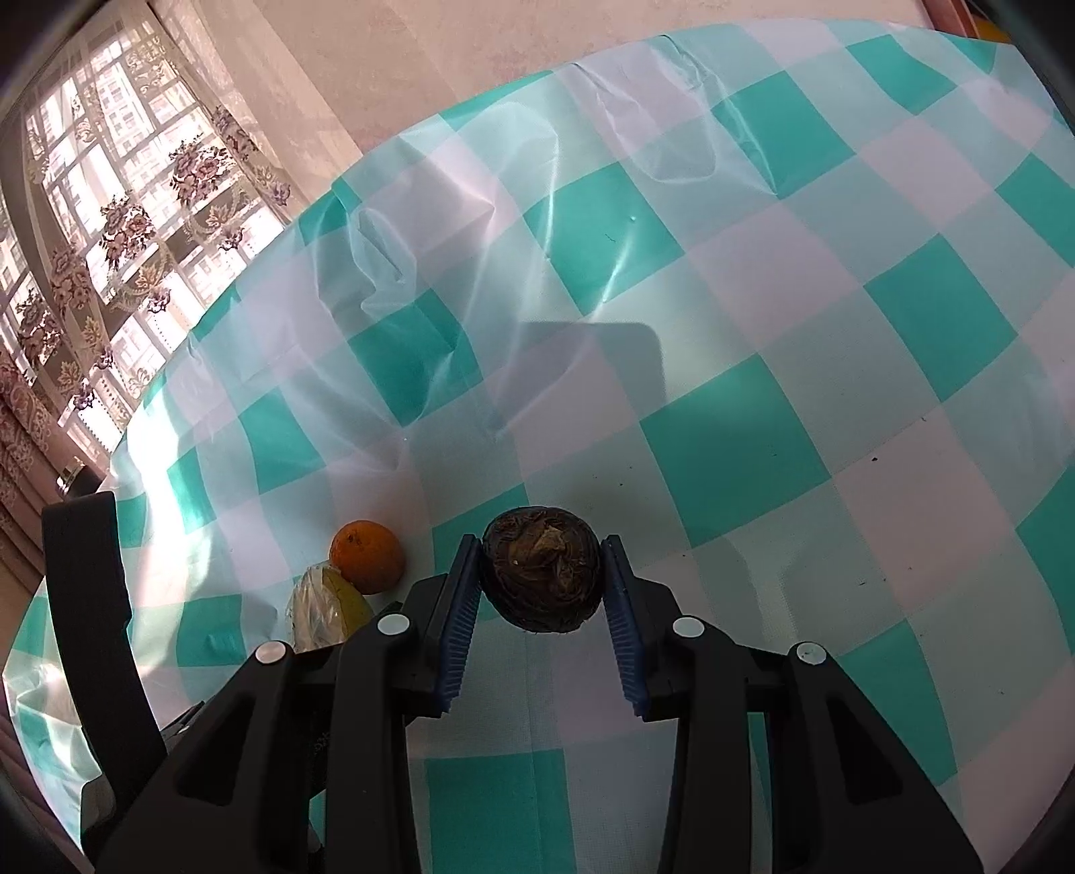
What would you say the width of the dark fruit near (543, 557) is?
Answer:
3.1 cm
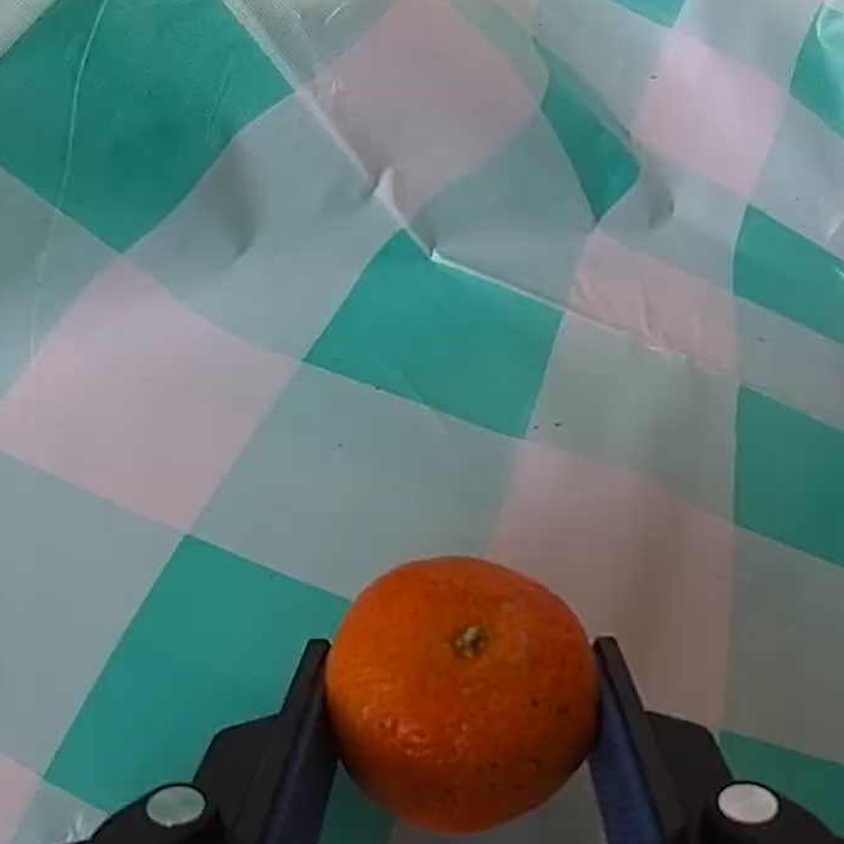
What would you say the width of the small orange fruit near (459, 669) is?
Answer:
3.7 cm
